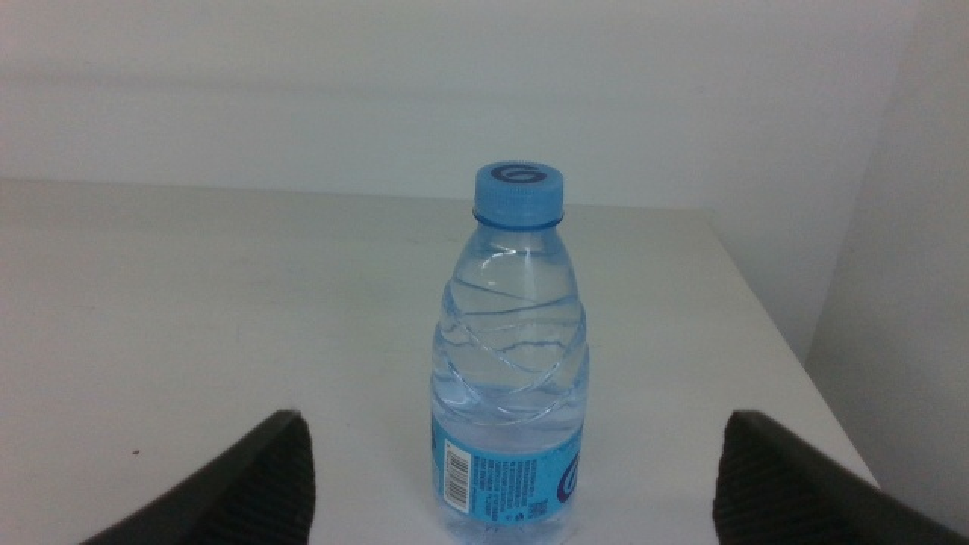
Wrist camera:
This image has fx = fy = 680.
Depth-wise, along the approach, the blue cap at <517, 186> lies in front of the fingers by 12.5 centimeters.
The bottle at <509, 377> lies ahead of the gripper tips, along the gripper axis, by 11.7 centimeters.
